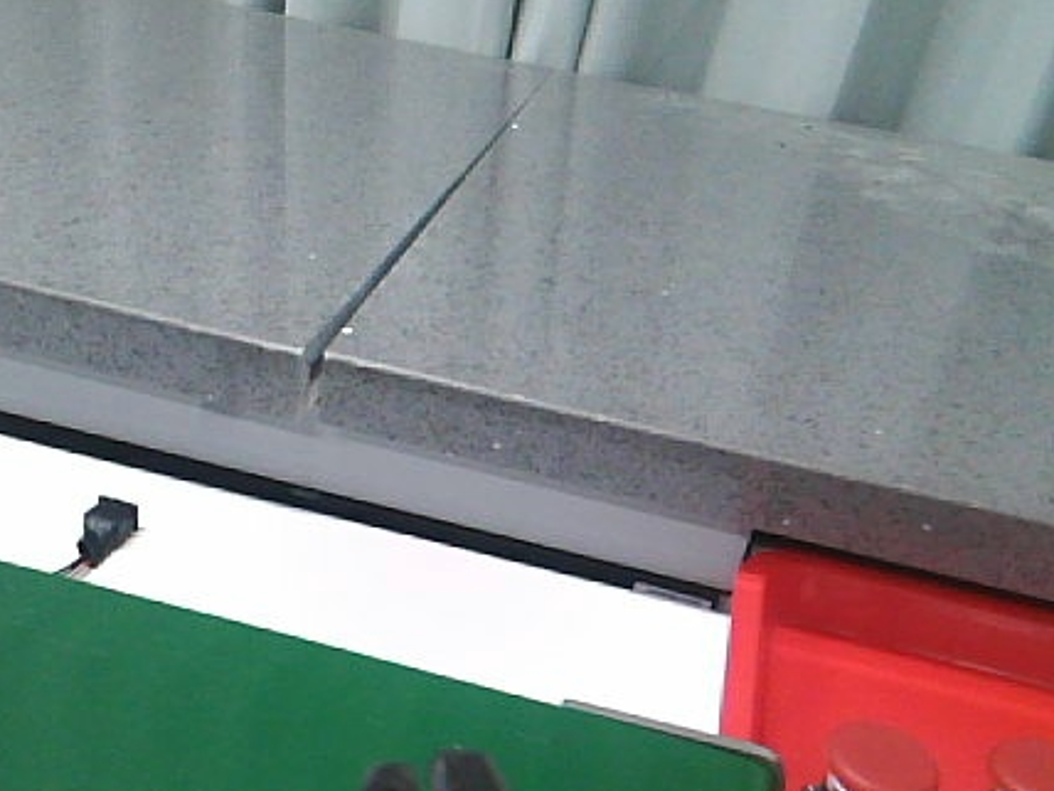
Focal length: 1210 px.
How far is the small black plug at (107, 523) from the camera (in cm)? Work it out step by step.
Actual size ≈ 3.5 cm
Endpoints: (80, 551), (129, 502)
Size in the image = sqrt((129 - 80)^2 + (551 - 502)^2) = 69 px
Depth = focal length * actual size / size in the image = 1210 * 3.5 / 69 = 61.4 cm
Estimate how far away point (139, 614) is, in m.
0.444
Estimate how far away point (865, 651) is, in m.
0.585
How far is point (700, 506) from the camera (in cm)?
56.7
